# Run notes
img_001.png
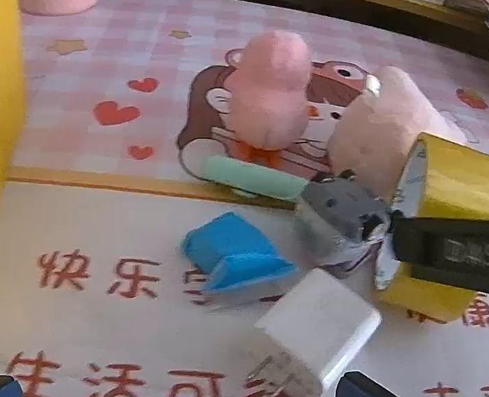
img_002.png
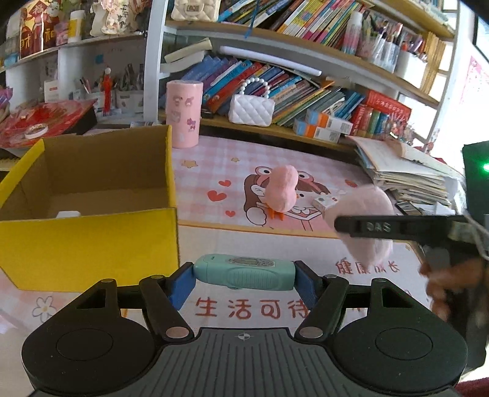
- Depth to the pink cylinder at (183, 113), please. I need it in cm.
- It's about 47.9cm away.
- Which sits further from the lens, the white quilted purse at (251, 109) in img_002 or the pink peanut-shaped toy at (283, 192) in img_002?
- My answer is the white quilted purse.
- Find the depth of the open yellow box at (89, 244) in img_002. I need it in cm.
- Looks like 16.9cm.
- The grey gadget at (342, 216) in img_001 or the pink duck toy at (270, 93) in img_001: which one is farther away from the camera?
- The pink duck toy is the farther one.
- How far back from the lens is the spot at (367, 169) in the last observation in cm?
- Estimated at 58.8cm.
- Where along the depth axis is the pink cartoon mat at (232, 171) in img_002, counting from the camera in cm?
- I'd say 48.5cm.
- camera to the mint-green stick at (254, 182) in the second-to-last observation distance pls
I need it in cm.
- Depth: 29.7cm.
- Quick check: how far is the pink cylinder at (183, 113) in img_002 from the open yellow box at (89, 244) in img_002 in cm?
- Roughly 40.1cm.
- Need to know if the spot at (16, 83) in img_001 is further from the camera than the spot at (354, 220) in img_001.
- yes
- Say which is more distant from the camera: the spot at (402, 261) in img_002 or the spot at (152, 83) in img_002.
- Looks like the spot at (152, 83) in img_002.
